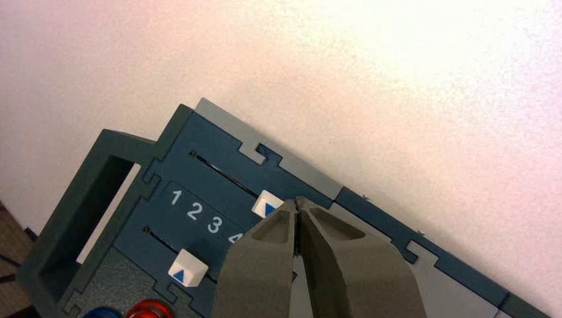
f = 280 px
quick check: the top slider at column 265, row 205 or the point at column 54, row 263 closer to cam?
The top slider at column 265, row 205.
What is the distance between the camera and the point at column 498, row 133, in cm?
22.6 centimetres.
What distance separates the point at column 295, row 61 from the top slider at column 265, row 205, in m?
0.148 metres.
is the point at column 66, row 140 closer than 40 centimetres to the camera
Yes.
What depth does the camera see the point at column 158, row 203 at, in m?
0.170 metres.
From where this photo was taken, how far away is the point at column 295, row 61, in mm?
252 millimetres.
